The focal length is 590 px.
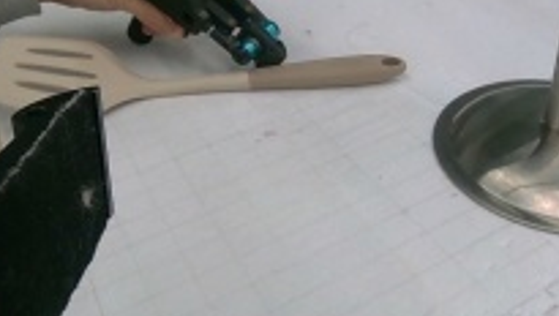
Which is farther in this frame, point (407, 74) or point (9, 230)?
point (407, 74)

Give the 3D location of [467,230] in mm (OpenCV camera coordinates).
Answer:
(100, 38, 321)

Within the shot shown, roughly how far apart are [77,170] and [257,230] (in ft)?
0.829

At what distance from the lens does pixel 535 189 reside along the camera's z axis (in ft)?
1.087

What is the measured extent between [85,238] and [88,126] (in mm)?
17

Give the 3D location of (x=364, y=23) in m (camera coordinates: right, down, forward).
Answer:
(0.075, -0.120, 0.518)

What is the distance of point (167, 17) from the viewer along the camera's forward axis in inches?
17.50

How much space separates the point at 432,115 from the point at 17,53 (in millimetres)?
345

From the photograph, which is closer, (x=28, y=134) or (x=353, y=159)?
(x=28, y=134)

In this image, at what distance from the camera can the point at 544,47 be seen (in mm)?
455

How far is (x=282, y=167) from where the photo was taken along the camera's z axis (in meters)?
0.375

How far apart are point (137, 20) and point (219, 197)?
21.3 centimetres

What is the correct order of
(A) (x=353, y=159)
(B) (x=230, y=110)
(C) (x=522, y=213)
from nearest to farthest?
1. (C) (x=522, y=213)
2. (A) (x=353, y=159)
3. (B) (x=230, y=110)

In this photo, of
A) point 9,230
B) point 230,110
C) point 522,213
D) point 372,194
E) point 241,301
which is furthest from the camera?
point 230,110

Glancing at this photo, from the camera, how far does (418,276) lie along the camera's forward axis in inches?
11.87

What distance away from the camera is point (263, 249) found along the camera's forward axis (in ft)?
1.065

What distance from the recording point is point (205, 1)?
428 mm

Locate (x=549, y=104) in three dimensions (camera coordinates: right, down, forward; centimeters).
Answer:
(16.2, -3.2, 35.2)

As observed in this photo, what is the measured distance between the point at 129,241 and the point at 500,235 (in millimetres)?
201

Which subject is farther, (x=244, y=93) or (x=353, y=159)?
(x=244, y=93)

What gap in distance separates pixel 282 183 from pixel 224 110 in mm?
94

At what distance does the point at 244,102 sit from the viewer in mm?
437

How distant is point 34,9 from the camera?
446mm
